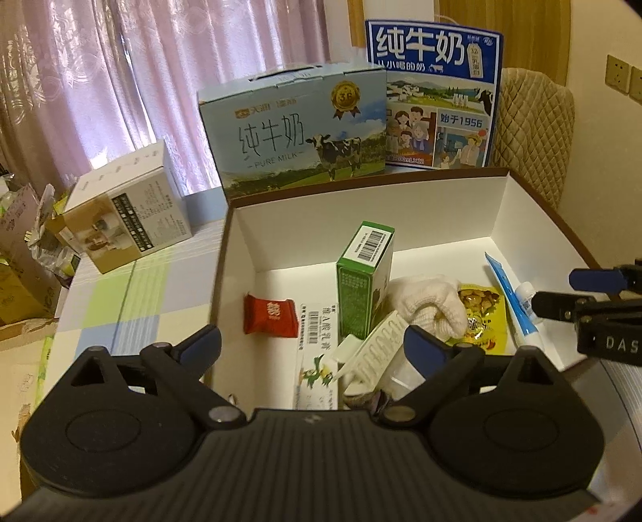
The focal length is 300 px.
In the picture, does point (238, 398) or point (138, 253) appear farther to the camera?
point (138, 253)

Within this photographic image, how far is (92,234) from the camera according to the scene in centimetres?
36.4

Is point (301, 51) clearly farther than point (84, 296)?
Yes

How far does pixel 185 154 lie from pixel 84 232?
41.29 inches

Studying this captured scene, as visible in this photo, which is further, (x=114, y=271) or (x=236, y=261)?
(x=114, y=271)

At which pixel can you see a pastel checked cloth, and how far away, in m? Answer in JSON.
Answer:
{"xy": [120, 297], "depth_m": 0.376}

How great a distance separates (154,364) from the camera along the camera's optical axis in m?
0.08

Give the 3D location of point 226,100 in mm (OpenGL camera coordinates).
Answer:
(-110, 196, -333)

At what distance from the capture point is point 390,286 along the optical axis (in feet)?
0.96

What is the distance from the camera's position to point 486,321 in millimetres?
275

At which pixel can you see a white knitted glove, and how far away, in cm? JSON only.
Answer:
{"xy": [425, 305], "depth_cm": 26.5}

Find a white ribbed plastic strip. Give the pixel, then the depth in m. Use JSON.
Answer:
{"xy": [381, 345], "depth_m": 0.244}

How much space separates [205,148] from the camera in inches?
50.17

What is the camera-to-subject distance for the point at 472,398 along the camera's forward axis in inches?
2.37

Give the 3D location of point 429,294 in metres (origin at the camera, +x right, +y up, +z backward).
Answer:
(0.106, -0.035, -0.258)

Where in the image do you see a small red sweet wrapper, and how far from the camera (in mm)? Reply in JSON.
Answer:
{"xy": [270, 315], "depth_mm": 300}

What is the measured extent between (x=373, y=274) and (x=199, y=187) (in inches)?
52.99

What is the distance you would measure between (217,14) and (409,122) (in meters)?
1.04

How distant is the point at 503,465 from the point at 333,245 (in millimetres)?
329

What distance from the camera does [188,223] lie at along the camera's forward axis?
455 millimetres

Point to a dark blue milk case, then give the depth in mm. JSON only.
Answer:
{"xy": [433, 96], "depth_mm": 421}

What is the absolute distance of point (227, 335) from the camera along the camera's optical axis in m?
0.22
